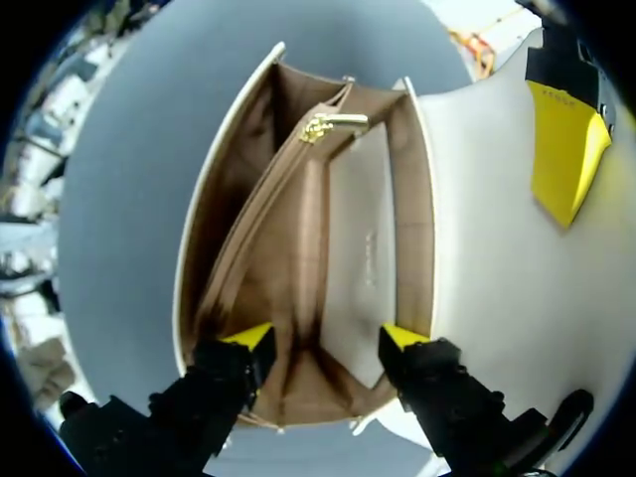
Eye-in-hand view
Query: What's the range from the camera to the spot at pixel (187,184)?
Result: Close to 15.6 centimeters.
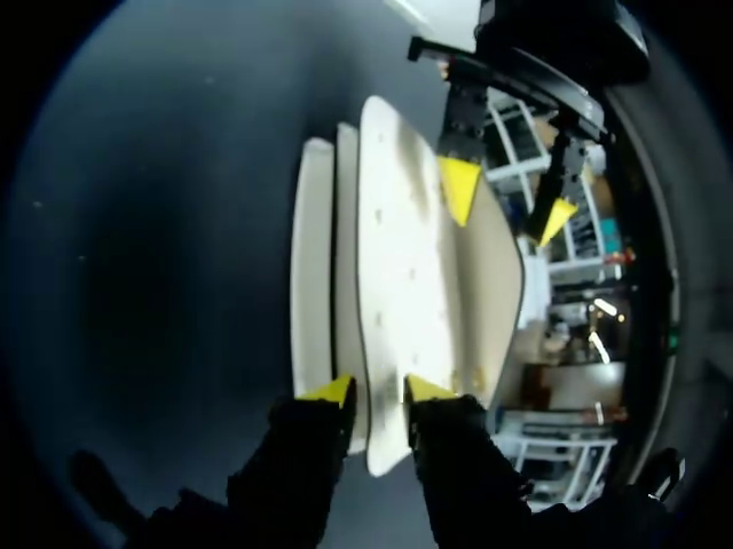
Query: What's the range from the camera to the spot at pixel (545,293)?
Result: Close to 128.6 centimeters.
